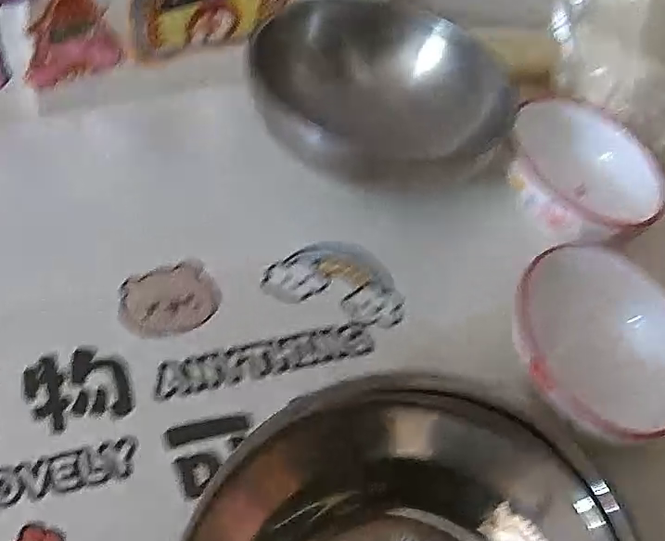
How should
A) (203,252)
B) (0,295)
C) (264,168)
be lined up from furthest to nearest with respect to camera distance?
(264,168) → (203,252) → (0,295)

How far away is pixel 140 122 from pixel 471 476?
0.234 meters

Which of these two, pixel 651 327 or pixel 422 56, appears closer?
pixel 651 327

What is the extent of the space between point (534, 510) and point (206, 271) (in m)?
0.165

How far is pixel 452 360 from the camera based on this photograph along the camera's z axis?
29.0 centimetres

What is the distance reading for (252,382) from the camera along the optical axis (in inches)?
10.45

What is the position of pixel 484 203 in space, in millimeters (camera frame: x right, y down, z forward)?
(78, -36, 350)

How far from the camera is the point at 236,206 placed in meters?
0.318

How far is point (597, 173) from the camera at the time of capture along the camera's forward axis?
0.365m

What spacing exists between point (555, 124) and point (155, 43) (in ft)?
0.698

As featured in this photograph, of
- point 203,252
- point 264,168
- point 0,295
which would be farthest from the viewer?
point 264,168

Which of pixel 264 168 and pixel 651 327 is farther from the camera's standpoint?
pixel 264 168

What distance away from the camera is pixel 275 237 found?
311 millimetres

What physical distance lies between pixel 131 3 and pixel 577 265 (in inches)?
9.44

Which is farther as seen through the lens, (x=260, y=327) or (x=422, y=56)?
(x=422, y=56)

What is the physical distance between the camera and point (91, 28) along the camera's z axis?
315mm

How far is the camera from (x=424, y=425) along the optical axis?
0.781 ft

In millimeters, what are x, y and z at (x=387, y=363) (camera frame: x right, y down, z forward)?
(23, 37, 282)

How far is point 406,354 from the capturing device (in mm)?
287

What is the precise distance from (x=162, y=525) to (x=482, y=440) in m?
0.118

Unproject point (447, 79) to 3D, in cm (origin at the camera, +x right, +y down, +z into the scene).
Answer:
(6.1, -9.9, 34.4)

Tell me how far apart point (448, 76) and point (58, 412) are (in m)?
0.246

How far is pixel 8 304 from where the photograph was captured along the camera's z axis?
26.7 centimetres
